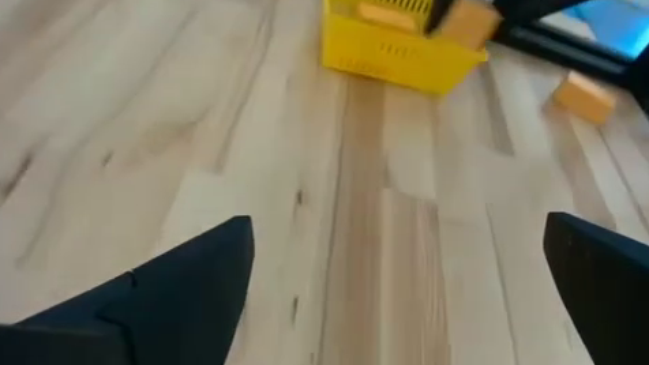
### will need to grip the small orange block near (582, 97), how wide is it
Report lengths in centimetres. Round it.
Around 4 centimetres.

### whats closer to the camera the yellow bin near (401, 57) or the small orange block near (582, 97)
The yellow bin.

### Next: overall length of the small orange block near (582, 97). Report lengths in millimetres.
Around 65 millimetres.

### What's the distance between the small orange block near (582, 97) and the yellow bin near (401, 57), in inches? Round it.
Around 9 inches.

